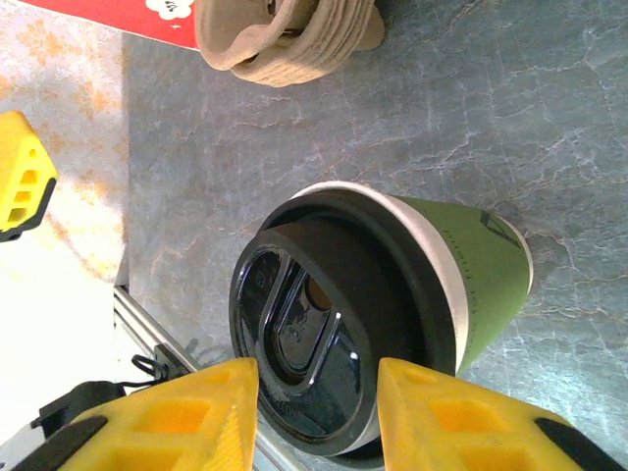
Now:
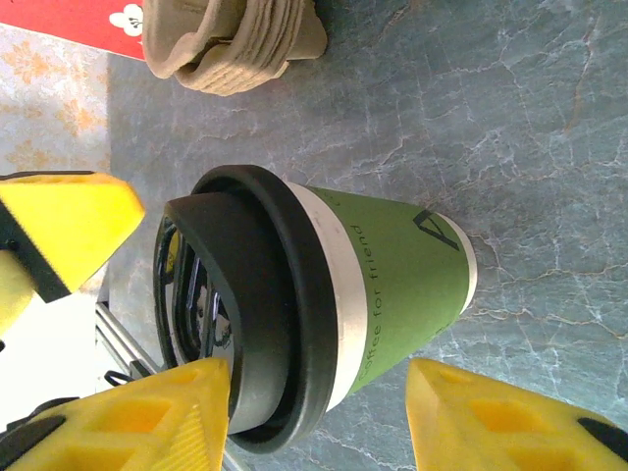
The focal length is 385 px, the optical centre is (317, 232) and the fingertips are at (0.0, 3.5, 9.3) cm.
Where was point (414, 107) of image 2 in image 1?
[483, 104]
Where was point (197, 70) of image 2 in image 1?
[255, 61]
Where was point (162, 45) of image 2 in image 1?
[217, 35]
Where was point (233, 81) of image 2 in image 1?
[292, 74]
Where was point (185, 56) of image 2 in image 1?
[253, 49]
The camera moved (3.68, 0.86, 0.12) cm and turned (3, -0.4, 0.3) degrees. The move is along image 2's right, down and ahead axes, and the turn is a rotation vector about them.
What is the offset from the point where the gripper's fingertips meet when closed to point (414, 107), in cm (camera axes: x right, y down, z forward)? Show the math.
Match in image 1: (483, 104)
Lens distortion: small
Without the rotation = (483, 104) rotated by (-3, 0.4, -0.3) degrees = (483, 125)
Parallax in x = 483 - 414 = 69 px
Pixels from centre = 483 - 317 = 166 px
Depth = (focal length * move right - pixels from centre * move ahead) / parallax = (385 * 3.68 - 166 * 0.12) / 69 = (1416.8 - 19.92) / 69 = 1396.88 / 69 = 20.2 cm
Right of the camera = (x - centre x) * depth / focal length = (414 - 317) * 20.2 / 385 = 5.1 cm
Down from the camera = (y - centre y) * depth / focal length = (107 - 232) * 20.2 / 385 = -6.6 cm
Offset = (right, down, depth) - fingertips = (5.1, -6.6, 20.2) - (0.0, 3.5, 9.3) = (5.1, -10.1, 10.9) cm
Between the fingers? no
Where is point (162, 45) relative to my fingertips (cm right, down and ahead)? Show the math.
Match in image 1: (217, 35)
Lens distortion: small
Without the rotation = (217, 35) rotated by (-3, 0.4, -0.3) degrees = (221, 61)
Parallax in x = 221 - 162 = 59 px
Pixels from centre = 221 - 317 = -96 px
Depth = (focal length * move right - pixels from centre * move ahead) / parallax = (385 * 3.68 - (-96) * 0.12) / 59 = (1416.8 - (-11.52)) / 59 = 1428.32 / 59 = 24.2 cm
Right of the camera ≈ -9.9 cm
Down from the camera ≈ -11.9 cm
Offset = (right, down, depth) - fingertips = (-9.9, -11.9, 24.2) - (0.0, 3.5, 9.3) = (-9.9, -15.4, 14.9) cm
Between the fingers? no
